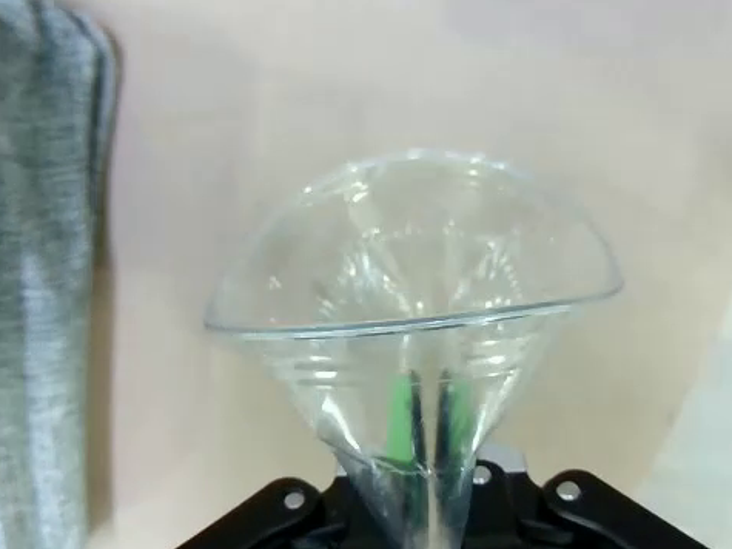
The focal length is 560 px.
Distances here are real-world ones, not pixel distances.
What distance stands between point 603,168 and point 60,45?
192 mm

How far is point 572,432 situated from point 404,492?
13.7cm

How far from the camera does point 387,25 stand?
0.575ft

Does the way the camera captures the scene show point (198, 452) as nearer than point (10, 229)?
No

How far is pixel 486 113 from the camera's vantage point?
180mm

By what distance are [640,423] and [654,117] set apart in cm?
12.0

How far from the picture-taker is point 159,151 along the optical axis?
19.9cm

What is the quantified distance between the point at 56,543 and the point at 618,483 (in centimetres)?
25.4

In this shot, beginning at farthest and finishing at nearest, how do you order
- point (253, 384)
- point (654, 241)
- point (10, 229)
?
point (253, 384)
point (654, 241)
point (10, 229)

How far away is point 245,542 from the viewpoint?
3.56 inches

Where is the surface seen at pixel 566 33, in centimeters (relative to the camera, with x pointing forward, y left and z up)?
(16.8, -6.6, 8.0)

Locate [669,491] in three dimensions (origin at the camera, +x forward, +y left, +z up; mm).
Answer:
(1138, -714, -515)

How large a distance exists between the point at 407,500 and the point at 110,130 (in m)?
0.175

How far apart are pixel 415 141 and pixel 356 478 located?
0.117 m

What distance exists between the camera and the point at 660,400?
0.202 metres

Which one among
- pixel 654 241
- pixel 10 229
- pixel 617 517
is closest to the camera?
pixel 617 517

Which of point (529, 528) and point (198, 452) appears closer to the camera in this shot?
point (529, 528)

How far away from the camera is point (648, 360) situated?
197mm

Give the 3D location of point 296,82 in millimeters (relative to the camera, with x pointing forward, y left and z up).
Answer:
(185, 24, 65)

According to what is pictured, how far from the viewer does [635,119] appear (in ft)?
0.567

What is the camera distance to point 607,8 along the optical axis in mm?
163

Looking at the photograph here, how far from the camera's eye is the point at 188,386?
22.7 cm

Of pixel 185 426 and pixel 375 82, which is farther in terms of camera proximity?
pixel 185 426
